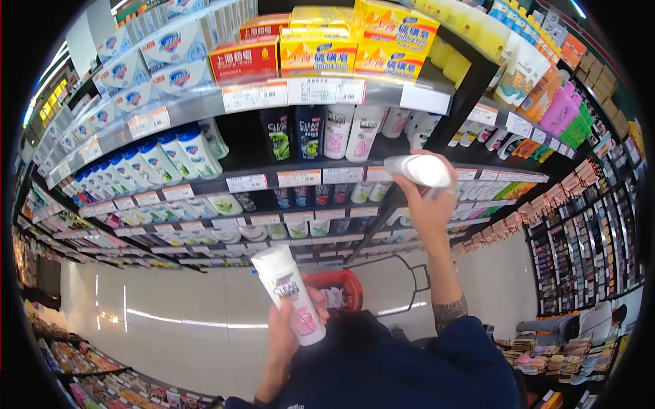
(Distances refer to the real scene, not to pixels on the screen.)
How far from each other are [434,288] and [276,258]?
302 mm

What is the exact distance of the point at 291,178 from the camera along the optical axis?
449mm

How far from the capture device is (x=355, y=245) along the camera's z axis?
116.1cm

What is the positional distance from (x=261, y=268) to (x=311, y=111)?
0.887ft

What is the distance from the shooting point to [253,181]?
1.443 feet

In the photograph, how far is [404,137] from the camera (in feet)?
1.73

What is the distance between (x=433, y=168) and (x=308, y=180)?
0.30 metres

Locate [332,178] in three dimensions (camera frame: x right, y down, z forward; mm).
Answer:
(2, -85, 469)

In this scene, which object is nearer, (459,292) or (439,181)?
(439,181)

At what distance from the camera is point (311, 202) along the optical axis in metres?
0.62

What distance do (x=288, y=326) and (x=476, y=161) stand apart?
30.32 inches

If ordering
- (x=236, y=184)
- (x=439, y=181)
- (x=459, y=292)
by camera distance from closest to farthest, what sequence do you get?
(x=439, y=181)
(x=459, y=292)
(x=236, y=184)

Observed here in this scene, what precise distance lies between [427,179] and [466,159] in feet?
1.79

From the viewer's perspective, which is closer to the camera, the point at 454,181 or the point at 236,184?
the point at 454,181

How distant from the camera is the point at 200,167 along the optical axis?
0.38m

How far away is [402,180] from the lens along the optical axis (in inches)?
10.62

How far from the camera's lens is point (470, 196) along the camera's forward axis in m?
0.74

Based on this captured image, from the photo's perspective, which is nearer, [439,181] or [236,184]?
[439,181]

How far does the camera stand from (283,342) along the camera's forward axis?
273 millimetres

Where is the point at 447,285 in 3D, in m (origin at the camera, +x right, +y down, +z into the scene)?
(0.215, 0.128, 0.329)

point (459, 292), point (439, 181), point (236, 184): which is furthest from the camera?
point (236, 184)

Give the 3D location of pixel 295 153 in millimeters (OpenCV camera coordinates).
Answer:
(-77, -135, 431)

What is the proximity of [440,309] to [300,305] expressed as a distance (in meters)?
0.28
